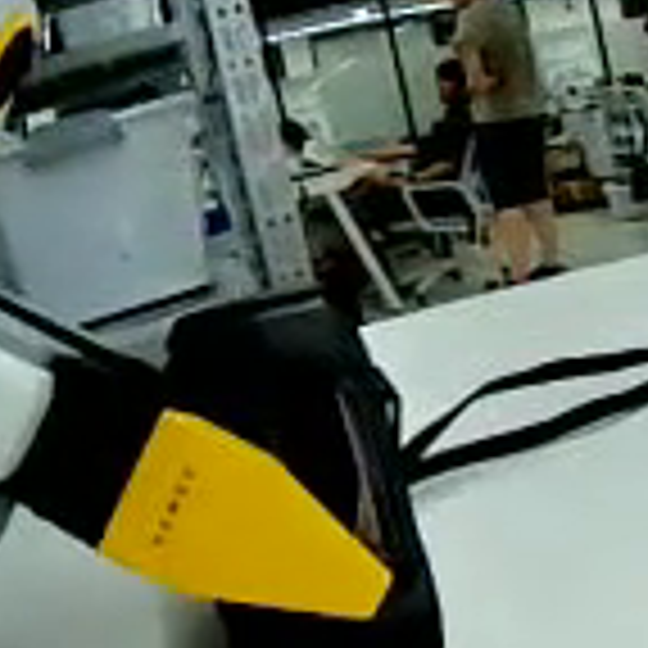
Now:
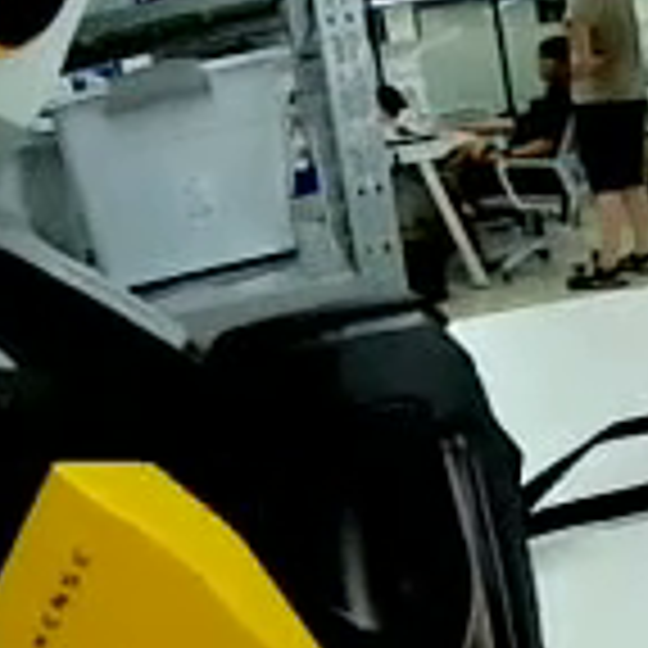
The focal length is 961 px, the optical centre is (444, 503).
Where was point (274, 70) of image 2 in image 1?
[179, 114]
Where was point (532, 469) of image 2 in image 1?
[416, 422]
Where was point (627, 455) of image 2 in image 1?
[500, 407]
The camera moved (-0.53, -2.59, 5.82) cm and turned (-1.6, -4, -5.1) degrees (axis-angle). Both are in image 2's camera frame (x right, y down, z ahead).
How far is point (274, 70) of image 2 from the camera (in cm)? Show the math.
Same point in image 1: (179, 114)
Lens distortion: too large to triangulate
Depth by eye ≈ 103.4 cm
